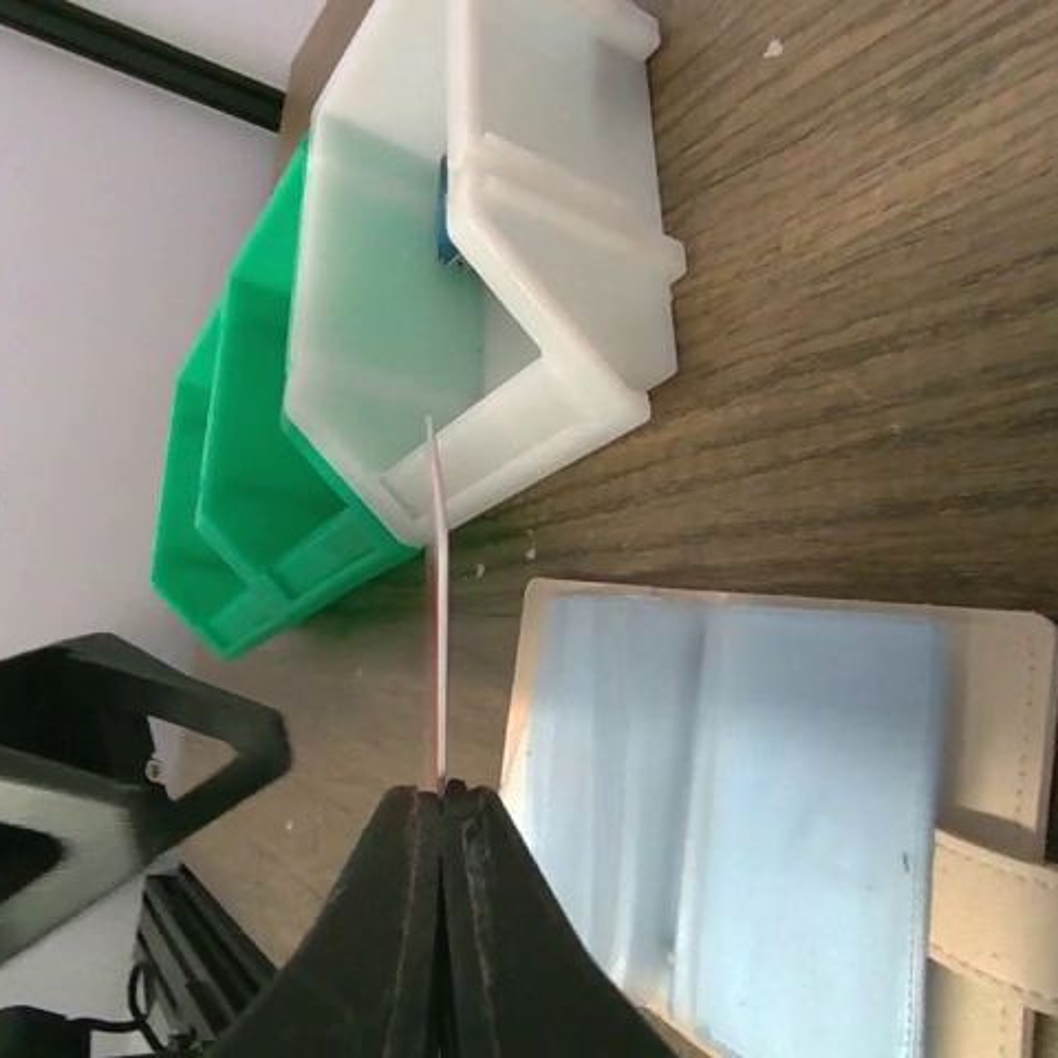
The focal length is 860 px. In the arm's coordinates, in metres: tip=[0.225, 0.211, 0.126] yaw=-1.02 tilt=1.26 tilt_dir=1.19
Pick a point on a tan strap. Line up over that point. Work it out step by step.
Tan strap: pixel (1008, 915)
Going straight down, the gripper lands at: (996, 867)
Error right in the image ~ 0.000 m
Error up in the image ~ -0.007 m
Image right, in the arm's axes = (cos(yaw), sin(yaw)) = (cos(-1.02), sin(-1.02)) = (0.523, -0.852)
Image up, in the arm's axes = (-sin(yaw), cos(yaw)) = (0.852, 0.523)
Move = error right * image right + error up * image up = 0.000 * (0.523, -0.852) + (-0.007) * (0.852, 0.523) = (-0.006, -0.004) m
Target = tip + move = (0.225, 0.211) + (-0.006, -0.004) = (0.219, 0.207) m
Length of the move = sqrt((-0.006)**2 + (-0.004)**2) = 0.007 m
Lined up before the move (within 0.02 m)? 0.007 < 0.02, so yes
